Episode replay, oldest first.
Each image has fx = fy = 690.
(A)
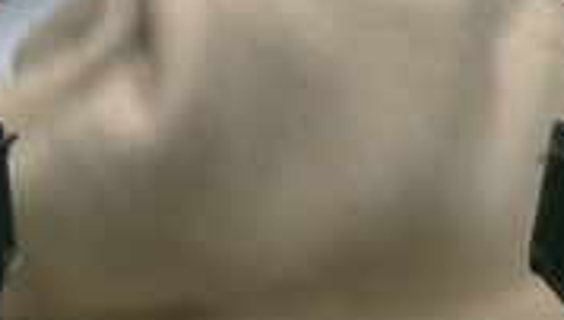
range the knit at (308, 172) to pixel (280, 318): 4.6 centimetres
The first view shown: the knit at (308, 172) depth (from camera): 20.0 centimetres
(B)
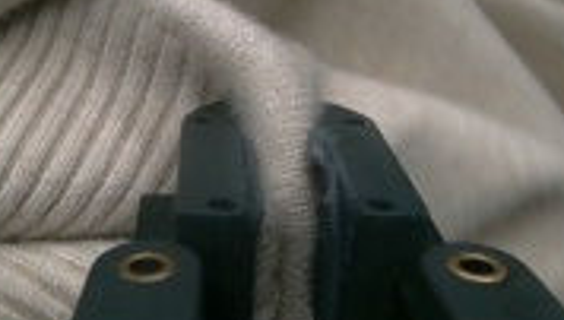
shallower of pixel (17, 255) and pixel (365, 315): Pixel (365, 315)
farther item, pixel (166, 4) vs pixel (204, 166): Pixel (166, 4)
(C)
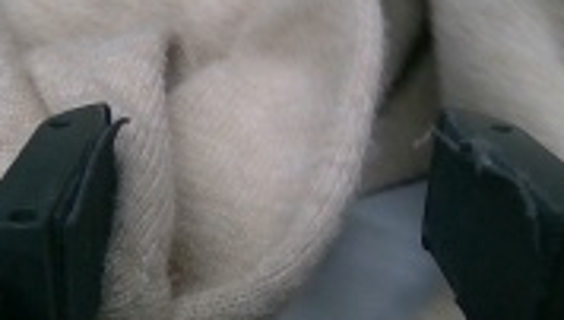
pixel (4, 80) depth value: 12.9 centimetres
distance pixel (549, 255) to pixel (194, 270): 6.2 centimetres
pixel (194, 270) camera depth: 12.0 centimetres
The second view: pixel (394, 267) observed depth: 8.4 centimetres
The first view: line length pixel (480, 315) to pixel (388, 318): 3.0 centimetres
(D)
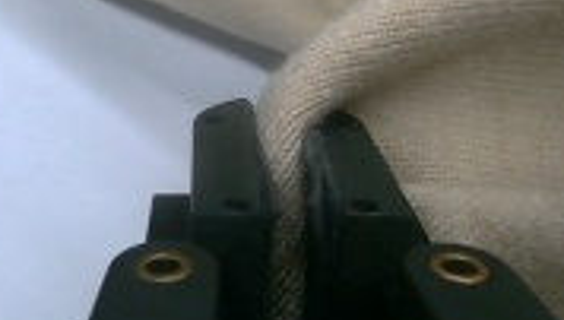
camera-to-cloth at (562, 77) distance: 9.9 centimetres
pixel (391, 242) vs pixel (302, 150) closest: Pixel (391, 242)
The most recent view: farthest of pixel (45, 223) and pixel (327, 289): Pixel (45, 223)
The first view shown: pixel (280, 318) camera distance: 20.9 centimetres
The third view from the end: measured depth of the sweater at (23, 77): 13.4 centimetres
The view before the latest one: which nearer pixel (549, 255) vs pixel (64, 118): Pixel (549, 255)
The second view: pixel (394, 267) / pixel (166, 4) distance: 7.1 centimetres
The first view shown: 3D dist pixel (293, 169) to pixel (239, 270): 3.4 centimetres
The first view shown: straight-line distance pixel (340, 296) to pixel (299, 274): 1.5 centimetres
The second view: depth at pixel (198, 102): 13.3 centimetres
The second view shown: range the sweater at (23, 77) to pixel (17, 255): 3.5 centimetres
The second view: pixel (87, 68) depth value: 13.5 centimetres
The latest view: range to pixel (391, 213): 7.8 centimetres
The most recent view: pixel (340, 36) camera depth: 9.9 centimetres
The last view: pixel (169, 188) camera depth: 16.0 centimetres
